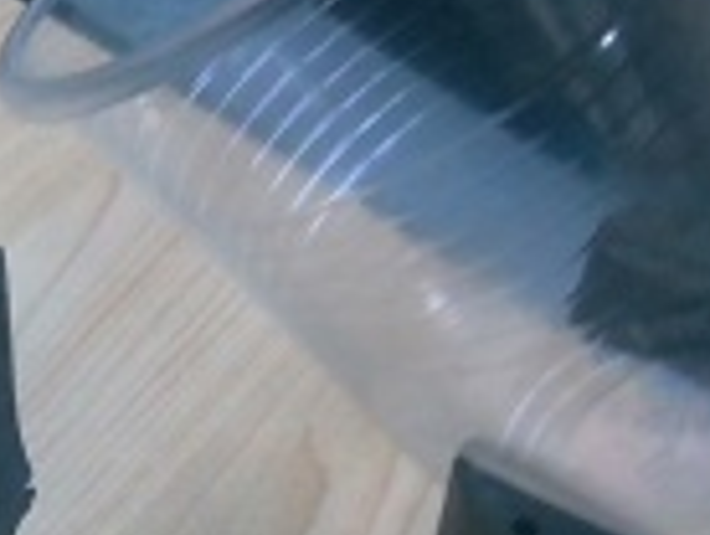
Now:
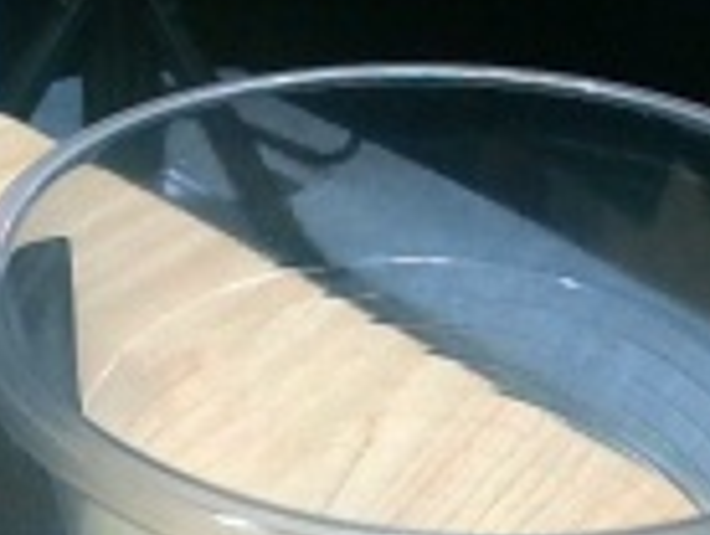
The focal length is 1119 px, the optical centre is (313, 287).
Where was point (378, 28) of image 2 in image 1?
out of view
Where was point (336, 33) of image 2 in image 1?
out of view
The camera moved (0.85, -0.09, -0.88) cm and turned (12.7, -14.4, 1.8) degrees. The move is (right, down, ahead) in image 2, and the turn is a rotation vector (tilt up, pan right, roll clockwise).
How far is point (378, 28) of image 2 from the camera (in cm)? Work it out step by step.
In image 1: out of view, so can't triangulate
Depth by eye: about 137.3 cm
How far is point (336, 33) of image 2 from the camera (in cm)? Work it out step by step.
In image 1: out of view, so can't triangulate
Depth by eye: about 143.1 cm
